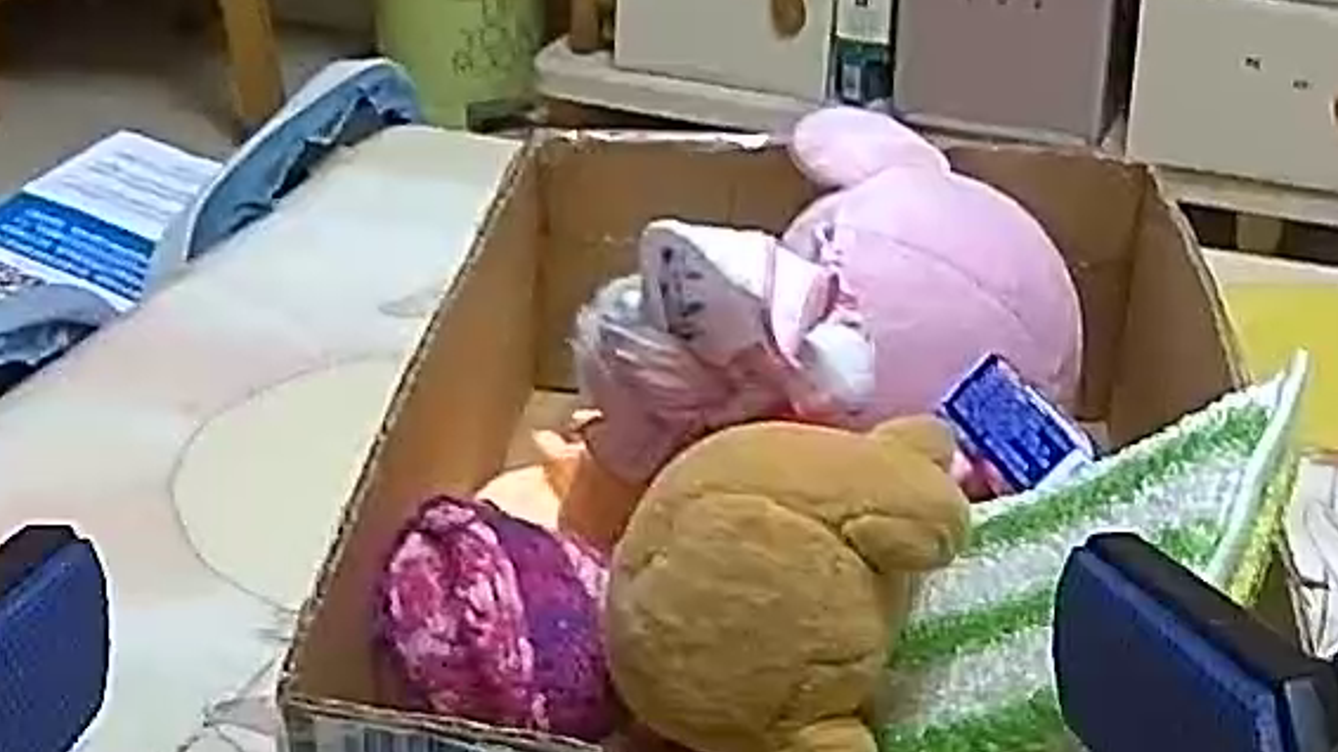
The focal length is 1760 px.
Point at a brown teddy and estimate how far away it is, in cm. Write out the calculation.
Position in the image: (769, 597)
Edge pixels: (628, 518), (904, 625)
Apparent size = √((904 − 628)² + (625 − 518)²) = 296 px
Real size ≈ 6.1 cm
Depth = focal length × real size / apparent size = 1760 × 6.1 / 296 = 36.3 cm
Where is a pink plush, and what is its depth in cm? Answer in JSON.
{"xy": [934, 263], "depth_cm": 46.6}
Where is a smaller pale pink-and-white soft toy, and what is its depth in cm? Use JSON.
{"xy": [686, 301], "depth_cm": 40.0}
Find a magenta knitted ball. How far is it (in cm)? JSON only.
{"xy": [488, 608], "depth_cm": 36.9}
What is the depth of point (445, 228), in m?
0.702
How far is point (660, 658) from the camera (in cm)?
34.4
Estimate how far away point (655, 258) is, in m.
0.400
